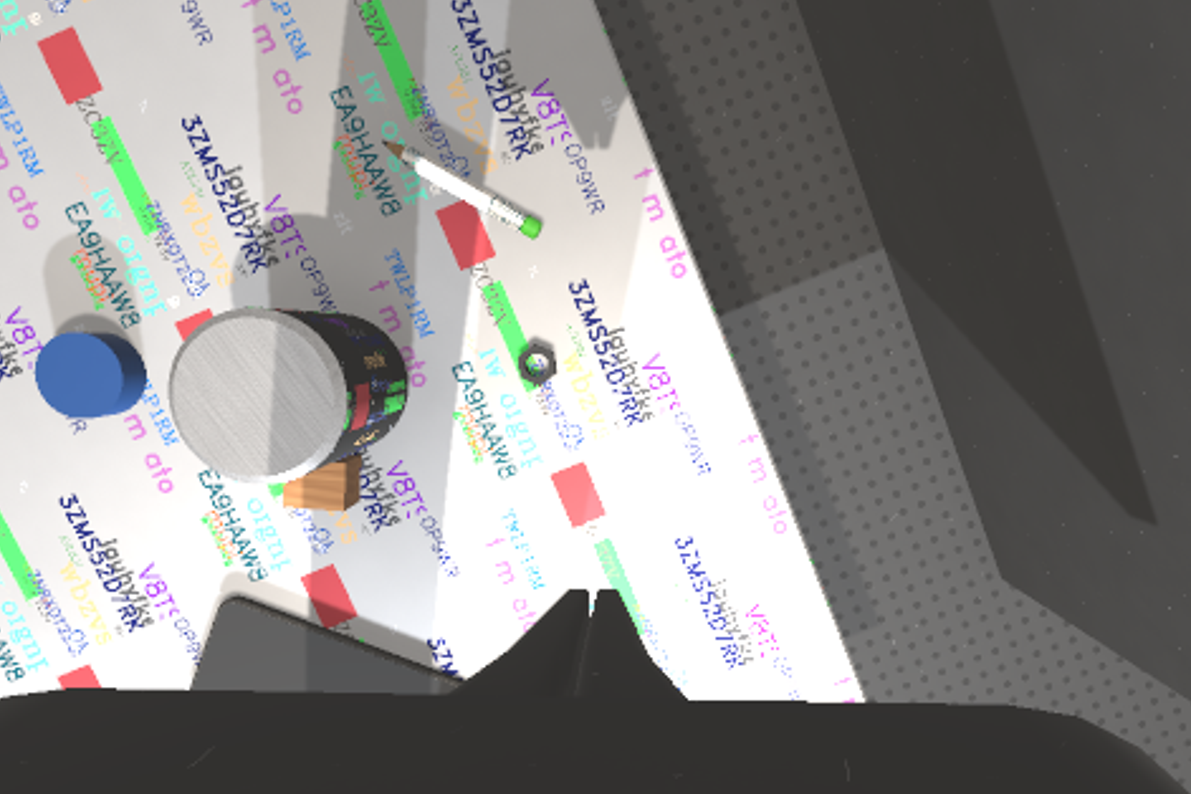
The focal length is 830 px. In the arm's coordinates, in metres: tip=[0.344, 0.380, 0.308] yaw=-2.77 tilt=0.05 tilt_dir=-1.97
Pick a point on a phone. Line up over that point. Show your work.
Phone: at (302, 658)
Spot straight below the gripper: (611, 433)
Offset right in the image ~ -0.173 m
Offset up in the image ~ -0.128 m
Image right, in the arm's axes = (cos(yaw), sin(yaw)) = (cos(-2.77), sin(-2.77)) = (-0.932, -0.363)
Image up, in the arm's axes = (-sin(yaw), cos(yaw)) = (0.363, -0.932)
Move = offset right * image right + offset up * image up = -0.173 * (-0.932, -0.363) + (-0.128) * (0.363, -0.932) = (0.115, 0.182) m
New position = tip + move = (0.344, 0.380) + (0.115, 0.182) = (0.459, 0.562) m
Distance to move = sqrt(0.115**2 + 0.182**2) = 0.215 m
Lined up before the move (within 0.02 m)? 0.215 >= 0.02, so no
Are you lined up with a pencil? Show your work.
Pencil: at (466, 190)
Spot straight below the gripper: (611, 433)
Offset right in the image ~ -0.075 m
Offset up in the image ~ 0.127 m
Image right, in the arm's axes = (cos(yaw), sin(yaw)) = (cos(-2.77), sin(-2.77)) = (-0.932, -0.363)
Image up, in the arm's axes = (-sin(yaw), cos(yaw)) = (0.363, -0.932)
Move = offset right * image right + offset up * image up = -0.075 * (-0.932, -0.363) + 0.127 * (0.363, -0.932) = (0.116, -0.091) m
New position = tip + move = (0.344, 0.380) + (0.116, -0.091) = (0.460, 0.289) m
Distance to move = sqrt(0.116**2 + (-0.091)**2) = 0.147 m
Lined up (within 0.02 m)? 0.147 >= 0.02, so no
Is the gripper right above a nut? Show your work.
Nut: at (527, 375)
Spot straight below the gripper: (611, 433)
Offset right in the image ~ -0.046 m
Offset up in the image ~ 0.032 m
Image right, in the arm's axes = (cos(yaw), sin(yaw)) = (cos(-2.77), sin(-2.77)) = (-0.932, -0.363)
Image up, in the arm's axes = (-sin(yaw), cos(yaw)) = (0.363, -0.932)
Move = offset right * image right + offset up * image up = -0.046 * (-0.932, -0.363) + 0.032 * (0.363, -0.932) = (0.054, -0.013) m
New position = tip + move = (0.344, 0.380) + (0.054, -0.013) = (0.398, 0.367) m
Distance to move = sqrt(0.054**2 + (-0.013)**2) = 0.056 m
Lined up (within 0.02 m)? 0.056 >= 0.02, so no
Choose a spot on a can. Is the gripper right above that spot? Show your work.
Can: at (284, 390)
Spot straight below the gripper: (611, 433)
Offset right in the image ~ -0.134 m
Offset up in the image ~ 0.031 m
Image right, in the arm's axes = (cos(yaw), sin(yaw)) = (cos(-2.77), sin(-2.77)) = (-0.932, -0.363)
Image up, in the arm's axes = (-sin(yaw), cos(yaw)) = (0.363, -0.932)
Move = offset right * image right + offset up * image up = -0.134 * (-0.932, -0.363) + 0.031 * (0.363, -0.932) = (0.136, 0.020) m
New position = tip + move = (0.344, 0.380) + (0.136, 0.020) = (0.480, 0.400) m
Distance to move = sqrt(0.136**2 + 0.020**2) = 0.137 m
Lined up (within 0.02 m)? 0.137 >= 0.02, so no
